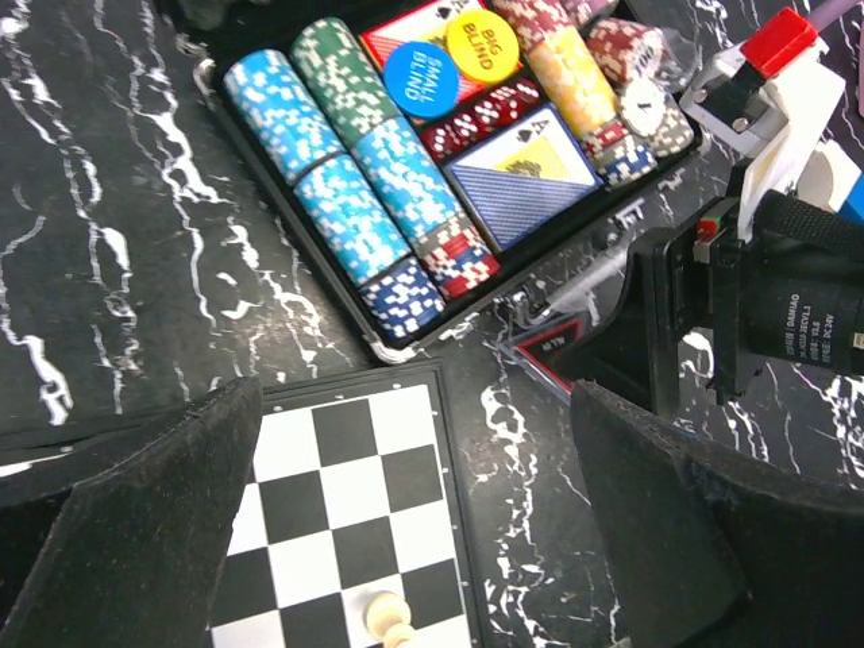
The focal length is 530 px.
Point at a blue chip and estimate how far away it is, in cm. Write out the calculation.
Position in the image: (421, 74)
Endpoints: (421, 42), (421, 118)
Span in the image = 118 - 42 = 76 px
True span ~ 5.0 cm
Depth = focal length * true span / span in the image = 530 * 5.0 / 76 = 34.9 cm
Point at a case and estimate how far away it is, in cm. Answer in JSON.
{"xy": [253, 26], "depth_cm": 29.8}
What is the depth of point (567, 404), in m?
0.370
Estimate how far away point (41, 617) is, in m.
0.067
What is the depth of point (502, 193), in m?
0.341
